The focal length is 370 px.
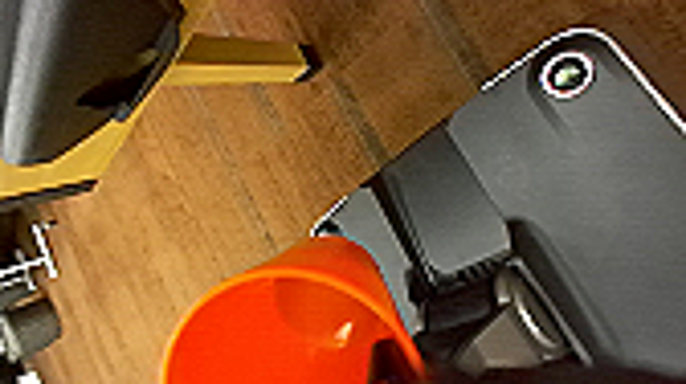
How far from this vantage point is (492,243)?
1.895ft

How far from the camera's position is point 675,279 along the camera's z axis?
439 mm

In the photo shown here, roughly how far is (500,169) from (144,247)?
7.247 feet

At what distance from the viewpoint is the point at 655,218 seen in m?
0.441

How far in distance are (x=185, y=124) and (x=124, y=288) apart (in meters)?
1.687

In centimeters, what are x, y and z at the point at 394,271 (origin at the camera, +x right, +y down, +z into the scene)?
(9.8, 15.1, 69.8)

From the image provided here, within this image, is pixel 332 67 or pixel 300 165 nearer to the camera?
pixel 332 67

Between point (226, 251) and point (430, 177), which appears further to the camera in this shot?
point (226, 251)

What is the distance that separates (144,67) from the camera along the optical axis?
305 millimetres

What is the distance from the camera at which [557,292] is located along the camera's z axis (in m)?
0.489

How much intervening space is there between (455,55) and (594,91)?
41.9 centimetres

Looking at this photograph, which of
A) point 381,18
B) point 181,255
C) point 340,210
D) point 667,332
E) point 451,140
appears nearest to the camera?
point 667,332

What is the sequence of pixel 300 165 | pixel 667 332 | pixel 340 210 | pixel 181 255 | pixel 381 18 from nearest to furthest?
pixel 667 332, pixel 340 210, pixel 381 18, pixel 300 165, pixel 181 255

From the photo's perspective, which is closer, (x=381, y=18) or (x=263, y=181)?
(x=381, y=18)

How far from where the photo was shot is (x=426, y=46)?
0.855 m

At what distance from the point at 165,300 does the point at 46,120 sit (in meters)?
2.243

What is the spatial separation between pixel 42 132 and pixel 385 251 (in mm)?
548

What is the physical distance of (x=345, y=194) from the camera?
3.658 ft

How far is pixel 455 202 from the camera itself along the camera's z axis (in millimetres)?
634

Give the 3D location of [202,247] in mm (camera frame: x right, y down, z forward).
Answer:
(-670, 265, 1768)

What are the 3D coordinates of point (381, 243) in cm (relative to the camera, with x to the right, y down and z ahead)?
(7.6, 9.8, 70.9)

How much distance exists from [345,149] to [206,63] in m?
0.452

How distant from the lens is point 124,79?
0.981 feet
